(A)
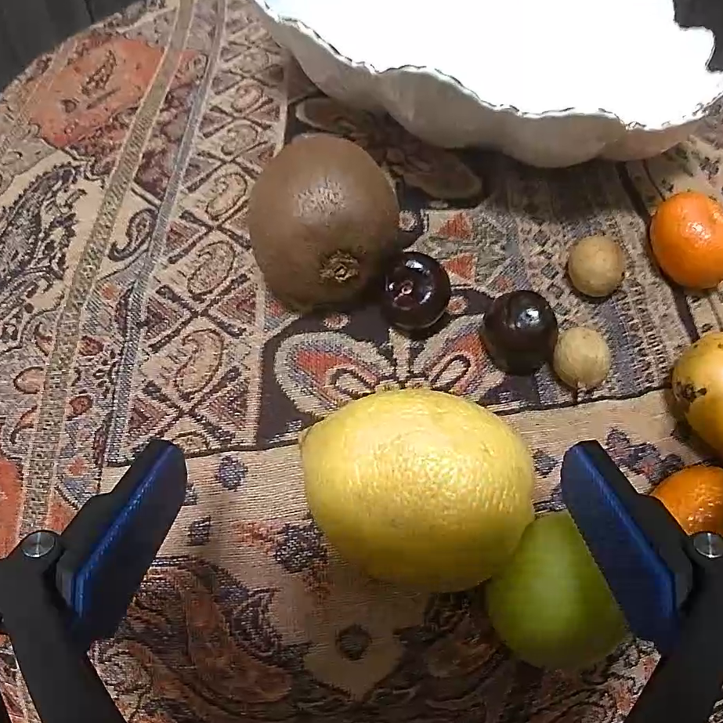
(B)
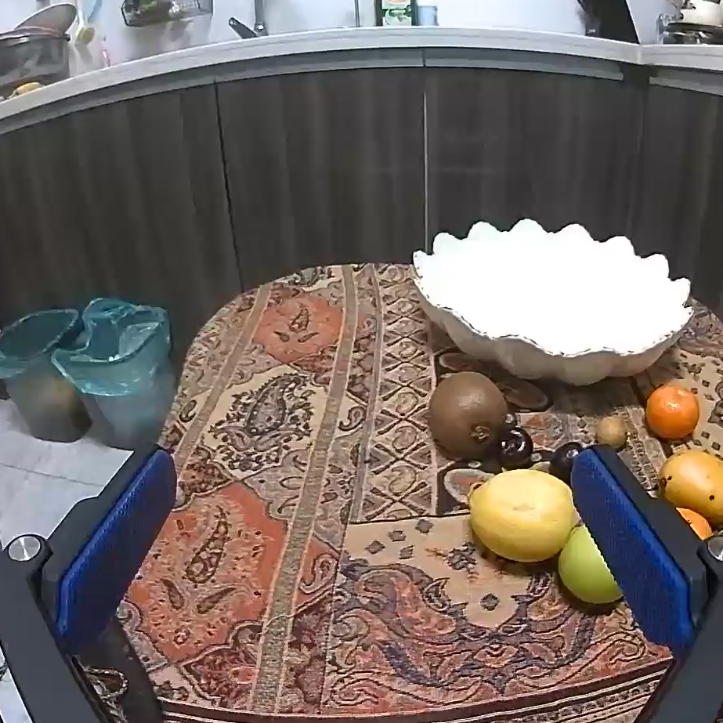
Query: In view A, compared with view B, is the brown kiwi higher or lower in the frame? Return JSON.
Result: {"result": "higher"}
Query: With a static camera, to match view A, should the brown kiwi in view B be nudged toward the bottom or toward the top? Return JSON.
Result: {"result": "toward the top"}
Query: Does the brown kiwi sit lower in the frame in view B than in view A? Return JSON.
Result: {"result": "yes"}
